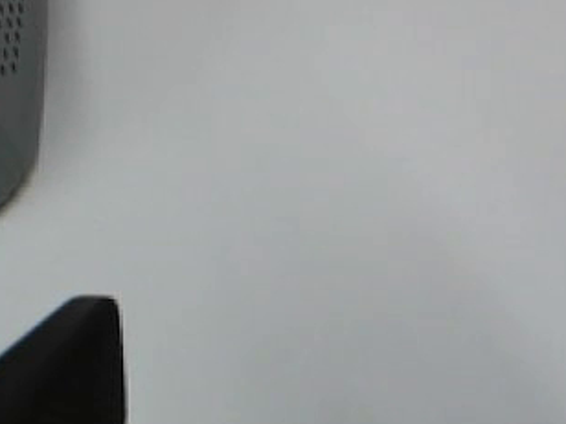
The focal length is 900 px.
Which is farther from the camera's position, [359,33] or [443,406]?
[359,33]

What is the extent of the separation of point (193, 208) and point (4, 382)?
0.342m

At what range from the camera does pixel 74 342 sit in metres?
0.105

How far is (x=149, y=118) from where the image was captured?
0.472 metres

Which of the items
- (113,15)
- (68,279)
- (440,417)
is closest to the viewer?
(440,417)

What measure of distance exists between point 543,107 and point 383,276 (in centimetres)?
11.6

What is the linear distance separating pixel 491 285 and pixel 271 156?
4.94 inches

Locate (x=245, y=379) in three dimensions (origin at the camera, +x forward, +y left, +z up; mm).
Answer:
(389, 15, -69)

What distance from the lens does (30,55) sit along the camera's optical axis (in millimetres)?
482

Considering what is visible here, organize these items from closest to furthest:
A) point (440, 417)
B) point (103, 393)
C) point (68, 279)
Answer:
point (103, 393), point (440, 417), point (68, 279)

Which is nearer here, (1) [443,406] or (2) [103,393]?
(2) [103,393]

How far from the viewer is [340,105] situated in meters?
0.452

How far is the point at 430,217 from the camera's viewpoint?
40.9 centimetres

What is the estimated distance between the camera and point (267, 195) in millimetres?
433

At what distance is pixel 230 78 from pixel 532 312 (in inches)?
7.84

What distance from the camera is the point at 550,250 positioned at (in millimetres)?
389

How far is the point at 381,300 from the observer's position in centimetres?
39.4

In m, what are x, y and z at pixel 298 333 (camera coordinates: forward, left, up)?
(0.394, -0.007, -0.051)

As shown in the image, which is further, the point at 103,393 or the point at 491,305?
the point at 491,305

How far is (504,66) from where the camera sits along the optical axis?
444mm

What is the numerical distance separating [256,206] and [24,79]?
0.139 m

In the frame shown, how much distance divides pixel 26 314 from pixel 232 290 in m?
0.094

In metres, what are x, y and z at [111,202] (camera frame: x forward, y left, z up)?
(0.449, 0.083, 0.005)
